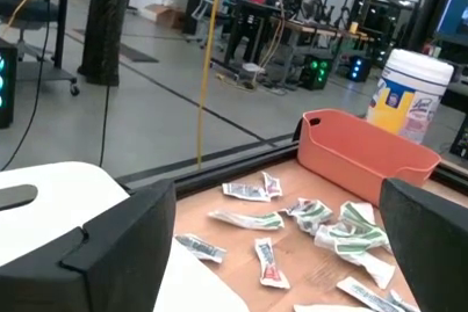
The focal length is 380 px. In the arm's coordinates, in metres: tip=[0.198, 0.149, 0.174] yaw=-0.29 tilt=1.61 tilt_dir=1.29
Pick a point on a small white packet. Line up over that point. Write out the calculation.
Small white packet: at (350, 285)
Going straight down, the gripper lands: below the image
Gap right in the image: about 0.134 m
Gap up in the image: about 0.189 m
Image right, in the arm's axes = (cos(yaw), sin(yaw)) = (cos(-0.29), sin(-0.29)) = (0.958, -0.286)
Image up, in the arm's axes = (-sin(yaw), cos(yaw)) = (0.286, 0.958)
Move = gap right * image right + gap up * image up = 0.134 * (0.958, -0.286) + 0.189 * (0.286, 0.958) = (0.182, 0.143) m
Target = tip + move = (0.198, 0.149) + (0.182, 0.143) = (0.380, 0.292) m
Length of the move = sqrt(0.182^2 + 0.143^2) = 0.231 m
Lined up before the move (within 0.02 m)? 0.231 >= 0.02, so no
